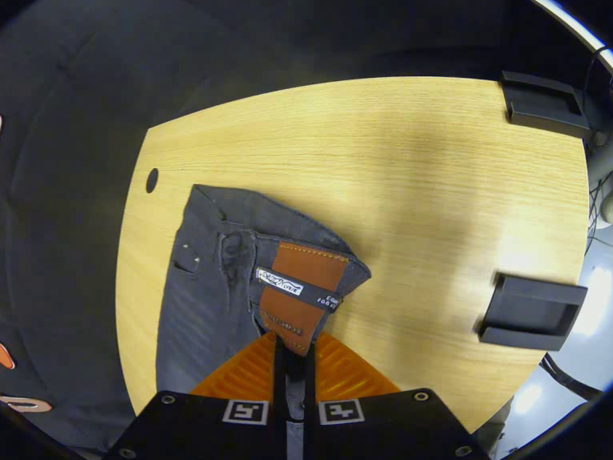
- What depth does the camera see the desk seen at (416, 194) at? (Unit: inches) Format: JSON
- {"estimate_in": 7.4}
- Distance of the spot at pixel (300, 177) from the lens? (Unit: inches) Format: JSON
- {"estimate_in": 10.0}
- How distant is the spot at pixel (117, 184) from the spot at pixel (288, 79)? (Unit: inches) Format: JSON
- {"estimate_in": 23.0}
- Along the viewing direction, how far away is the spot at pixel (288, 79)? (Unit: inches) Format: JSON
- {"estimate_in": 25.7}
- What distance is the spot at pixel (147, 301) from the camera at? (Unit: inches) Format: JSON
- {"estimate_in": 16.3}
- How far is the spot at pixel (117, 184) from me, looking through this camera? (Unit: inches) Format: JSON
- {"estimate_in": 19.2}
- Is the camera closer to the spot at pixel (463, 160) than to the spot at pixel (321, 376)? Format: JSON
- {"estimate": false}
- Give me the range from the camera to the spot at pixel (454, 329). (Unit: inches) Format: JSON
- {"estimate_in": 6.2}
